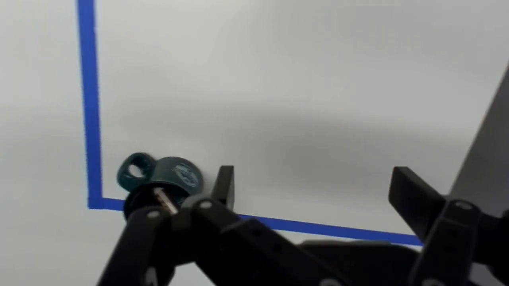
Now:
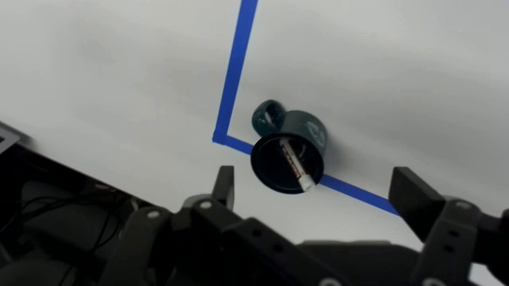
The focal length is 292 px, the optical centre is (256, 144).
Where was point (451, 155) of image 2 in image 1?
[306, 167]
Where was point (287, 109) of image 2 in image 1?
[156, 158]
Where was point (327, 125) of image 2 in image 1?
[199, 165]
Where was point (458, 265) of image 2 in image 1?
on the gripper
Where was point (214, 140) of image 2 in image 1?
[90, 206]
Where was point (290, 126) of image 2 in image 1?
[156, 175]
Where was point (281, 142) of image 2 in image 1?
[156, 191]
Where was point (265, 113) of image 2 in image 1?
[130, 167]
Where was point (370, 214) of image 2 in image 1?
hidden
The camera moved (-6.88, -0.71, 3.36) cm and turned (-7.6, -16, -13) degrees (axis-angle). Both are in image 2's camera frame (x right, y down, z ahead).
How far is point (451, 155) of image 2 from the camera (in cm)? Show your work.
In image 1: (306, 167)
Lens distortion: small
Corrected for the turn = (306, 167) rotated by (7.6, 16, 13) degrees = (393, 150)
Shift in x = 393 − 451 = -58 px
Pixels from centre = 393 − 256 = 137 px
Depth = (focal length × move right − pixels from centre × move ahead) ÷ shift = (292 × (-6.88) − 137 × 3.36) ÷ (-58) = (-2008.96 − 460.32) ÷ (-58) = -2469.28 ÷ (-58) = 42.6 cm
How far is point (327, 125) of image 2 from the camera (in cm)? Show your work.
In image 1: (199, 165)
Lens distortion: small
Corrected for the turn = (199, 165) rotated by (7.6, 16, 13) degrees = (282, 122)
Shift in x = 282 − 327 = -45 px
Pixels from centre = 282 − 256 = 26 px
Depth = (focal length × move right − pixels from centre × move ahead) ÷ shift = (292 × (-6.88) − 26 × 3.36) ÷ (-45) = (-2008.96 − 87.36) ÷ (-45) = -2096.32 ÷ (-45) = 46.6 cm
